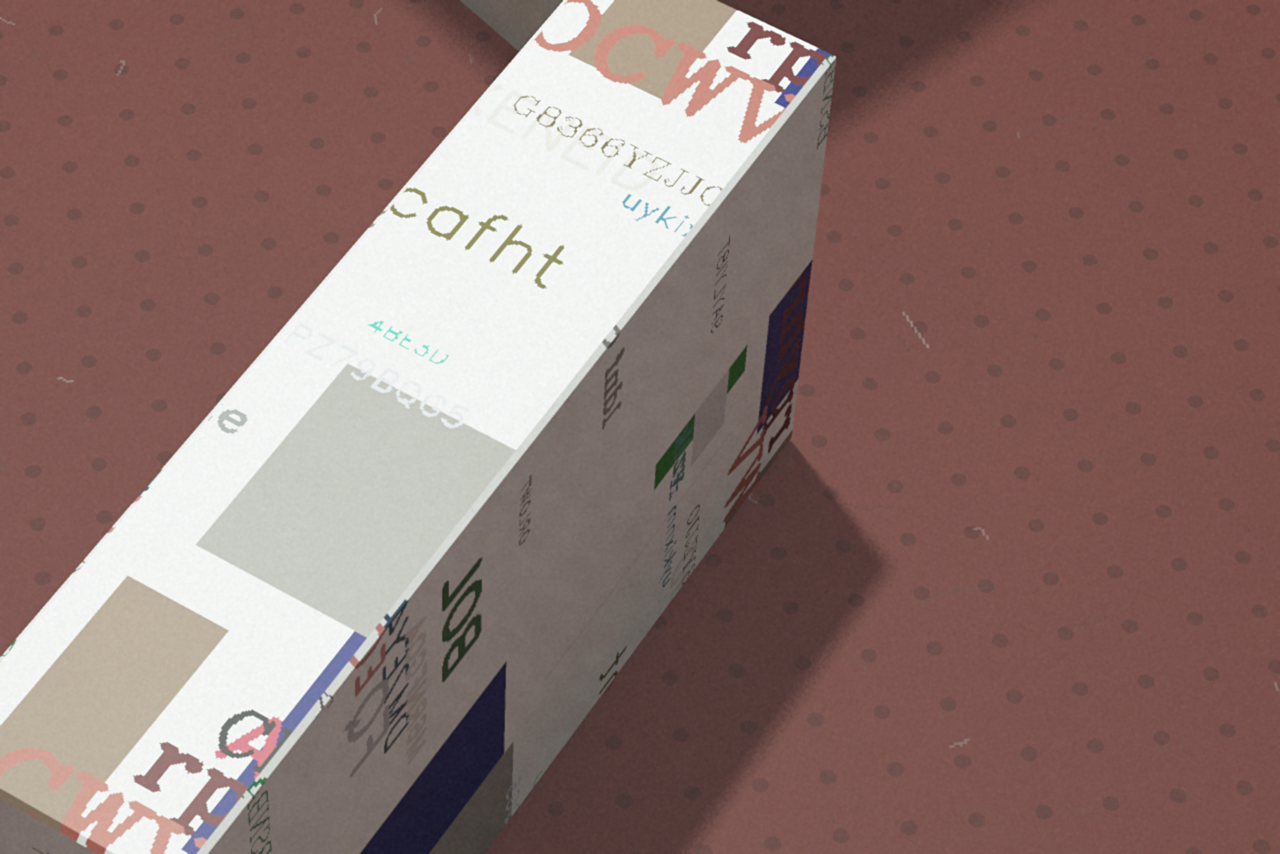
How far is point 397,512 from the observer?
511 millimetres

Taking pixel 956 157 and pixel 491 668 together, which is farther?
pixel 956 157

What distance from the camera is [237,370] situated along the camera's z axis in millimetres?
638

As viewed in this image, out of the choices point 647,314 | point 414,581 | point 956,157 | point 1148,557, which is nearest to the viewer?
point 414,581

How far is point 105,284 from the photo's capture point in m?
0.648

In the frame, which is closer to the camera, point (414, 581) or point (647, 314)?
point (414, 581)

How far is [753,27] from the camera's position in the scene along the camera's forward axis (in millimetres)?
564

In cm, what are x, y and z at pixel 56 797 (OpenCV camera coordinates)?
(-7.1, 4.5, 48.3)

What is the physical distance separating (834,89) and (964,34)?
0.027 meters

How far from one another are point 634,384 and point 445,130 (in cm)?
13.5

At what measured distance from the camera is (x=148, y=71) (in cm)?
67.6

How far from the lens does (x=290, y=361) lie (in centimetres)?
52.5

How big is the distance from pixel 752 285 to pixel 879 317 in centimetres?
7.7

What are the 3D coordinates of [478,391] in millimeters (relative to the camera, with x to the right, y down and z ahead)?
(-21, -5, 523)

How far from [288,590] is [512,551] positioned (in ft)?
0.133

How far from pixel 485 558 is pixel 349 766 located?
0.109 feet

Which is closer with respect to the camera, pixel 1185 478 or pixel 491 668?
pixel 491 668

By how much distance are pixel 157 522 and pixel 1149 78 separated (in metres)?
0.241

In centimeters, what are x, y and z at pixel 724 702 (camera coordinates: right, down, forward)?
(1.3, 4.2, 60.4)

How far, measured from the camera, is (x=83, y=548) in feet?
2.022

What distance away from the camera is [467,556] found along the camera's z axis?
517 millimetres

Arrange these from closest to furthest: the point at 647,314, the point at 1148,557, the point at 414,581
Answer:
the point at 414,581 < the point at 647,314 < the point at 1148,557

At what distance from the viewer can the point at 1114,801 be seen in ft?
1.956
